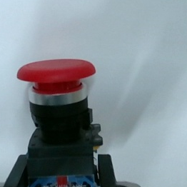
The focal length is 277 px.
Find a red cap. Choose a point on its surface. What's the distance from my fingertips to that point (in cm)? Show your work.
Where the fingertips would meet: pixel (64, 168), depth ≈ 16.4 cm
Red cap: pixel (56, 74), depth ≈ 13.3 cm
Ahead = object depth - fingertip depth = 13.3 - 16.4 = -3.1 cm
Right of the fingertips ≈ -0.2 cm
Down from the fingertips ≈ -5.7 cm
Straight-line distance = √(ahead² + right² + down²) = √((-3.1)² + (-0.2)² + (-5.7)²) = 6.5 cm
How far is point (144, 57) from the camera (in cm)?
19.5
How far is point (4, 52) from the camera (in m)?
0.190
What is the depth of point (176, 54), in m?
0.195
